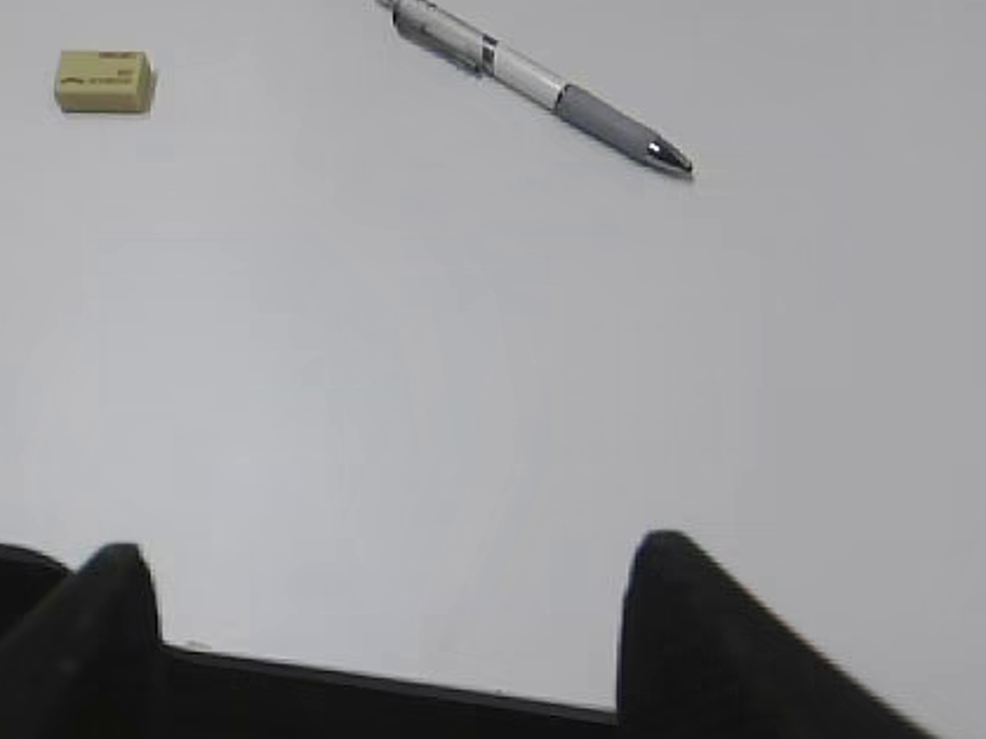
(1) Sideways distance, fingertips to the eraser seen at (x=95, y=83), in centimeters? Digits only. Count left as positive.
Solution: +10.4
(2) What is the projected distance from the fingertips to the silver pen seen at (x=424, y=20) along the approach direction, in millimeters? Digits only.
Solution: 354
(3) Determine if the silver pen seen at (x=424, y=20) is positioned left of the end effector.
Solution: No.
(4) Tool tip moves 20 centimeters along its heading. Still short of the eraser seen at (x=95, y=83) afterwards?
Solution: Yes.
